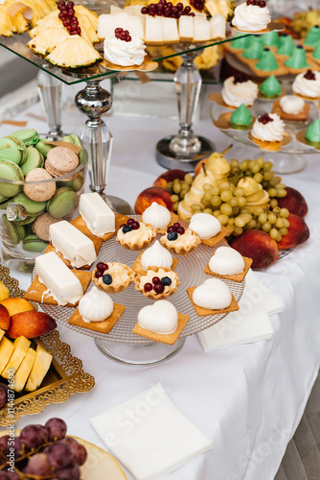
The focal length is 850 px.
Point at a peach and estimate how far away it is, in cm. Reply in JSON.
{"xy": [30, 324], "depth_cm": 120.1}
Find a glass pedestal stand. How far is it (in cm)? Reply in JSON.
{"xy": [99, 140], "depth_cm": 148.6}
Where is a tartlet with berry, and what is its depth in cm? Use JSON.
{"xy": [157, 282], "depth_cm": 116.3}
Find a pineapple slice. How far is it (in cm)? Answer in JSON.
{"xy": [73, 53], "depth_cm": 134.0}
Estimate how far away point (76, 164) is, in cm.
132.8
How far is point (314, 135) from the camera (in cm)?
164.1
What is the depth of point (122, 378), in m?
1.222
